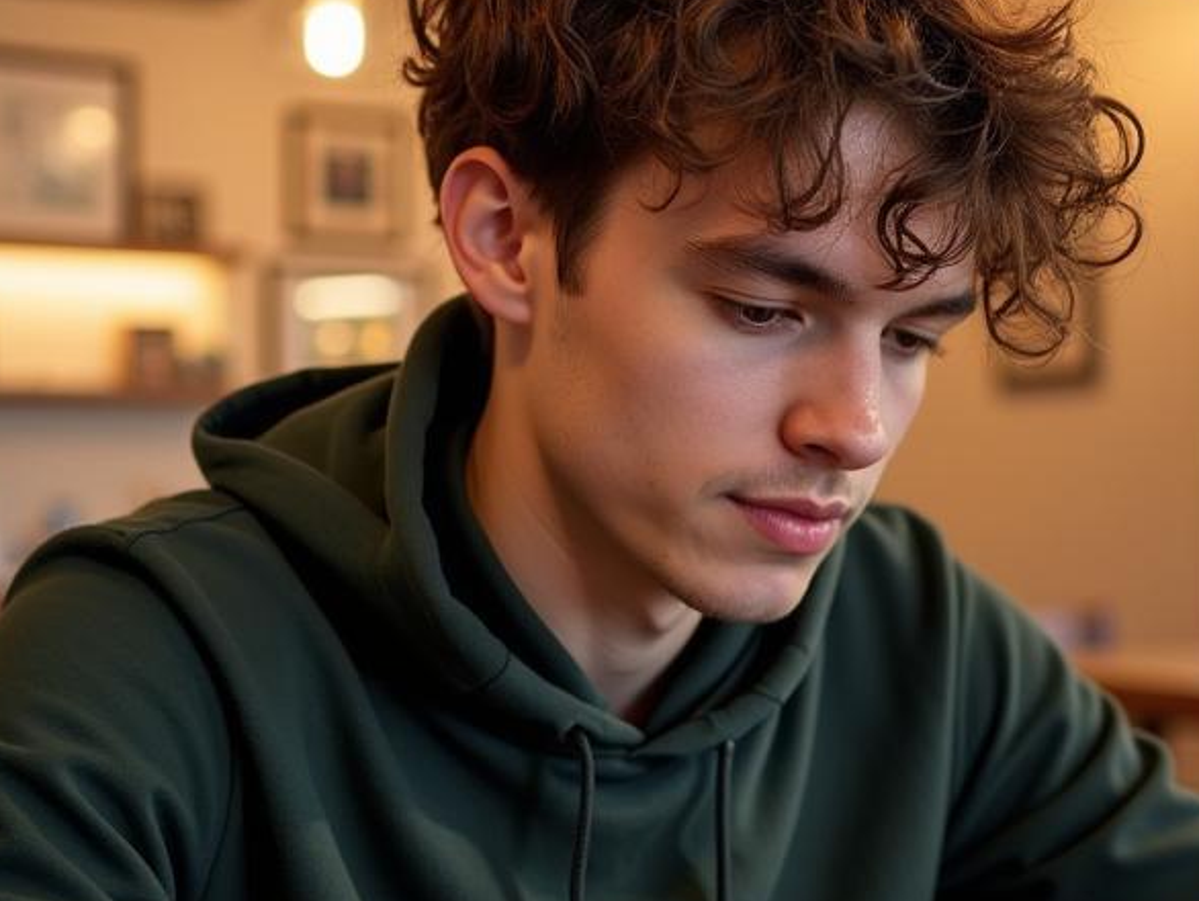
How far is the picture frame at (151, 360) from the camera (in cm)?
673.4
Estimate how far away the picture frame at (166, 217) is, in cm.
676.2
